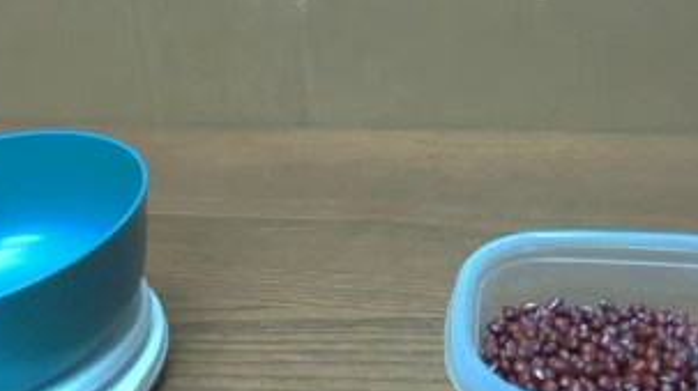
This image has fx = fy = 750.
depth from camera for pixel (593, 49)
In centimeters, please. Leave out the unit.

58.1

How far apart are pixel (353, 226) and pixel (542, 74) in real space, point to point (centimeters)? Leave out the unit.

21.4

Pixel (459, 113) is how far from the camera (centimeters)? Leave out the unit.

62.6

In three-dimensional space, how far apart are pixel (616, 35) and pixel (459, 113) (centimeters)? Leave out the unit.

13.6

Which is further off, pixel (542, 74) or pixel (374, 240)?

pixel (542, 74)

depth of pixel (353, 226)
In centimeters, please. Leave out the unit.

50.3

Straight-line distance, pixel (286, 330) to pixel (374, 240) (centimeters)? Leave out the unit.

10.0

